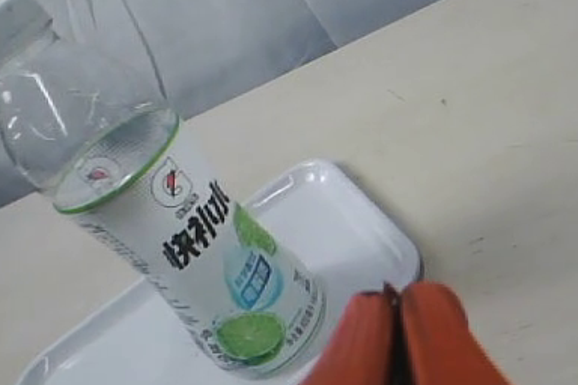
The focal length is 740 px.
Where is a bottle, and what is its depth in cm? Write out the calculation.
Position in the image: (100, 145)
Opposite edges: (88, 231), (186, 133)
Size in the image = sqrt((186 - 88)**2 + (231 - 133)**2) = 139 px
True size ~ 6.1 cm
Depth = focal length * true size / size in the image = 740 * 6.1 / 139 = 32.5 cm
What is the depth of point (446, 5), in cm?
67.2
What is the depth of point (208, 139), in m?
0.700
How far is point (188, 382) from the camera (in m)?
0.434
